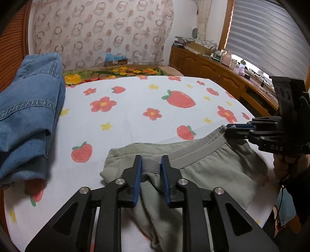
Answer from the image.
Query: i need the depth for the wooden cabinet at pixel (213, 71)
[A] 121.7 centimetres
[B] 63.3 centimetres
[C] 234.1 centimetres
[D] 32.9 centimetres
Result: [A] 121.7 centimetres
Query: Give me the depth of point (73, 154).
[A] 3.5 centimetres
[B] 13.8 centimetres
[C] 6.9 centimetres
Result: [B] 13.8 centimetres
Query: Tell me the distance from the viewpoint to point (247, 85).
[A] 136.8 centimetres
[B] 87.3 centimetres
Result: [B] 87.3 centimetres
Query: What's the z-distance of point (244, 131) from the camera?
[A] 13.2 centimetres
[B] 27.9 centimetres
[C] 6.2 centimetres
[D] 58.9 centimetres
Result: [A] 13.2 centimetres
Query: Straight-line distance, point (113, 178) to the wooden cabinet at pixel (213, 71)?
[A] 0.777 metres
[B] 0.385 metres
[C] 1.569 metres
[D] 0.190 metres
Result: [C] 1.569 metres
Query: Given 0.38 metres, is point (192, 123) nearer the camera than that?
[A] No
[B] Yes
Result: [B] Yes
